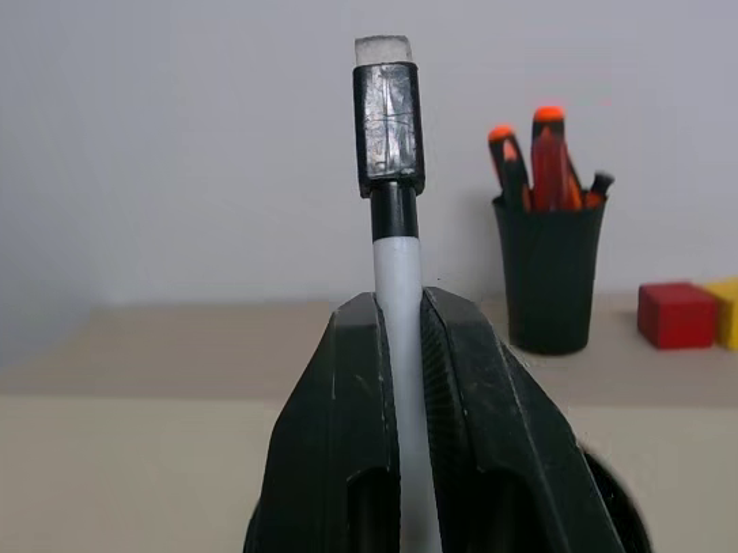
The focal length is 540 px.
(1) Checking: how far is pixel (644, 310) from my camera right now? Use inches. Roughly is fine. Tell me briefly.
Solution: Its depth is about 17 inches.
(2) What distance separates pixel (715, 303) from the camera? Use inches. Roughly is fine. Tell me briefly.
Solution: Around 16 inches.
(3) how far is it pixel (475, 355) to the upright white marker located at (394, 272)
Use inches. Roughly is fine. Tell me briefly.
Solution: About 1 inch, straight-line.
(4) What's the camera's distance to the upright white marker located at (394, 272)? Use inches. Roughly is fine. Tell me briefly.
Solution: Approximately 4 inches.
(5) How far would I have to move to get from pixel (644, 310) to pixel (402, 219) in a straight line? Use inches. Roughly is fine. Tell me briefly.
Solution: About 15 inches, straight-line.
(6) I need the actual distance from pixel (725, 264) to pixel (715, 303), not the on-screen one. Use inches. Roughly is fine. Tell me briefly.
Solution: 4 inches or so.
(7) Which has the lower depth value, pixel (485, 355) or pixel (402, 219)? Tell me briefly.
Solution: pixel (485, 355)
